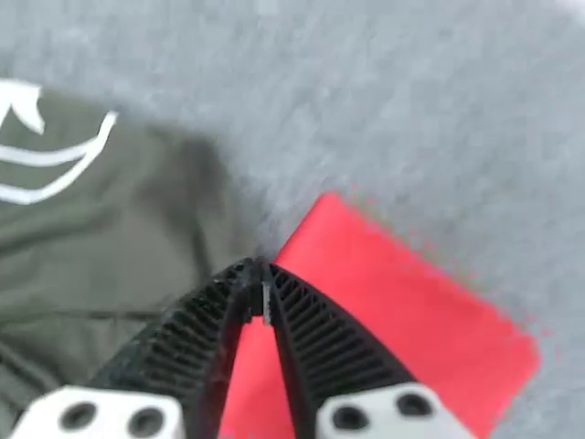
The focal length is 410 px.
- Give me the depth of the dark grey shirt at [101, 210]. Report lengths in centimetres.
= 22.3
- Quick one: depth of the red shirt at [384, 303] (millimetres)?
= 239
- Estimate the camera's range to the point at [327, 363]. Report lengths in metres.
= 0.089
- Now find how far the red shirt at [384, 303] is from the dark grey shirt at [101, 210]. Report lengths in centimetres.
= 16.5
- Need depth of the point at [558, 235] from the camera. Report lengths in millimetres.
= 288
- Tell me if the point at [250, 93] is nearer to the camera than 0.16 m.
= No.
